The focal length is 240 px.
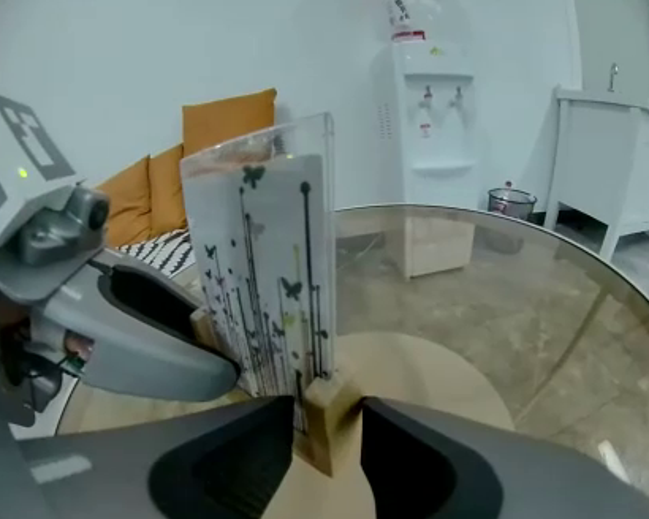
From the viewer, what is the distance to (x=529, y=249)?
0.27 metres

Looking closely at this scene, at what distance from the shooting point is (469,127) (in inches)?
26.16

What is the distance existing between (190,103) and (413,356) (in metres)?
1.16

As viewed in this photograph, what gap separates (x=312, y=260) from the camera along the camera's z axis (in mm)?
85

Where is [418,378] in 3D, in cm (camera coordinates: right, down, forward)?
(15.5, 19.4, 34.7)

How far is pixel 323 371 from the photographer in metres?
0.09

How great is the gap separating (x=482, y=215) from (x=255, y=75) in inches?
37.21

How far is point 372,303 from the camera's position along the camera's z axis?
457mm

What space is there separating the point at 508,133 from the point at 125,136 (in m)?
1.74

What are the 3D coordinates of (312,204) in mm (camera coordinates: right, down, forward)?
(-4, -19, 81)

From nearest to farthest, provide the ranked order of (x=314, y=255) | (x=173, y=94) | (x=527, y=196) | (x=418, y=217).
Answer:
(x=314, y=255) < (x=418, y=217) < (x=173, y=94) < (x=527, y=196)

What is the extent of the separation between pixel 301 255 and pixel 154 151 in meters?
1.18

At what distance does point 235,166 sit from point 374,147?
974 millimetres

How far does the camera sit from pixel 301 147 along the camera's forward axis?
0.08 meters

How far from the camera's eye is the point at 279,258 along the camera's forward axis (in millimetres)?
93

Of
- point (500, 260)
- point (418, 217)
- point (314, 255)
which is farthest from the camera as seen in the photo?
point (418, 217)

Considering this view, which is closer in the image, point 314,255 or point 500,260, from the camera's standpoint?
point 314,255

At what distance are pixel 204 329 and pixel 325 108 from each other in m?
0.98

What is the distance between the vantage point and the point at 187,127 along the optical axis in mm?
803

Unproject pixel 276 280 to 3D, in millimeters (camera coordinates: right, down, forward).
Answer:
(-20, 9, 96)

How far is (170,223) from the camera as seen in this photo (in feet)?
2.62

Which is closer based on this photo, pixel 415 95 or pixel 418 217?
pixel 418 217
